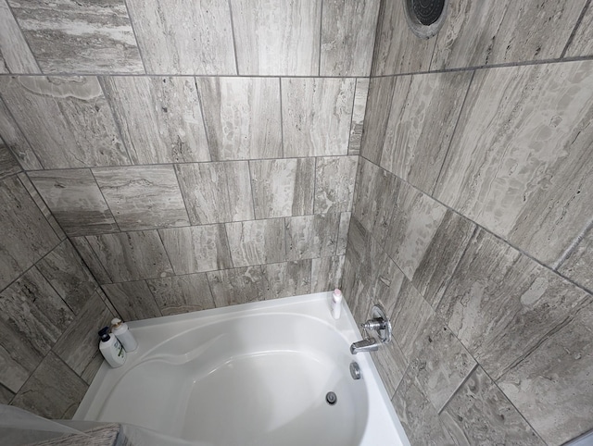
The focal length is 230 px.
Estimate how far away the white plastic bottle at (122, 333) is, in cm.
111.6
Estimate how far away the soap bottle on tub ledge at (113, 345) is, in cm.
104.8
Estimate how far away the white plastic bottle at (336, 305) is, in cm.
127.0
